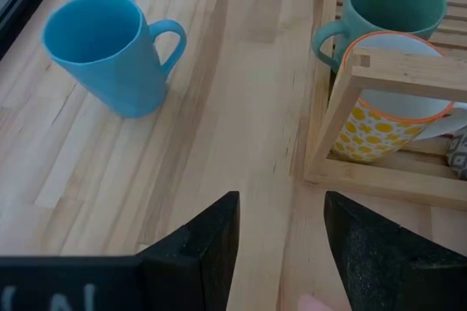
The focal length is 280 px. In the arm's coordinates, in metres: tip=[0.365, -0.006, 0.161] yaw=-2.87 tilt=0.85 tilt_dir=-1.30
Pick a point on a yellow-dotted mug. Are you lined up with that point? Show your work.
Yellow-dotted mug: pixel (393, 119)
Spot straight below the gripper: (274, 266)
Offset right in the picture ≈ 0.080 m
Offset up in the picture ≈ 0.079 m
Picture right, in the arm's axes = (cos(yaw), sin(yaw)) = (cos(-2.87), sin(-2.87)) = (-0.963, -0.268)
Picture up, in the arm's axes = (-sin(yaw), cos(yaw)) = (0.268, -0.963)
Move = offset right × picture right + offset up × picture up = 0.080 × (-0.963, -0.268) + 0.079 × (0.268, -0.963) = (-0.056, -0.098) m
New position = tip + move = (0.365, -0.006) + (-0.056, -0.098) = (0.309, -0.104) m
Distance to move = √((-0.056)² + (-0.098)²) = 0.113 m
Lined up (within 0.02 m)? 0.113 ≥ 0.02, so no
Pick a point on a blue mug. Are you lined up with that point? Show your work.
Blue mug: pixel (99, 38)
Spot straight below the gripper: (274, 266)
Offset right in the picture ≈ -0.179 m
Offset up in the picture ≈ 0.213 m
Picture right, in the arm's axes = (cos(yaw), sin(yaw)) = (cos(-2.87), sin(-2.87)) = (-0.963, -0.268)
Picture up, in the arm's axes = (-sin(yaw), cos(yaw)) = (0.268, -0.963)
Move = offset right × picture right + offset up × picture up = -0.179 × (-0.963, -0.268) + 0.213 × (0.268, -0.963) = (0.229, -0.157) m
New position = tip + move = (0.365, -0.006) + (0.229, -0.157) = (0.594, -0.163) m
Distance to move = √(0.229² + (-0.157)²) = 0.278 m
Lined up (within 0.02 m)? 0.278 ≥ 0.02, so no
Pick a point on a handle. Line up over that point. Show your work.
Handle: pixel (164, 26)
Spot straight below the gripper: (274, 266)
Offset right in the picture ≈ -0.102 m
Offset up in the picture ≈ 0.201 m
Picture right, in the arm's axes = (cos(yaw), sin(yaw)) = (cos(-2.87), sin(-2.87)) = (-0.963, -0.268)
Picture up, in the arm's axes = (-sin(yaw), cos(yaw)) = (0.268, -0.963)
Move = offset right × picture right + offset up × picture up = -0.102 × (-0.963, -0.268) + 0.201 × (0.268, -0.963) = (0.152, -0.166) m
New position = tip + move = (0.365, -0.006) + (0.152, -0.166) = (0.517, -0.172) m
Distance to move = √(0.152² + (-0.166)²) = 0.225 m
Lined up to begin with (within 0.02 m)? 0.225 ≥ 0.02, so no
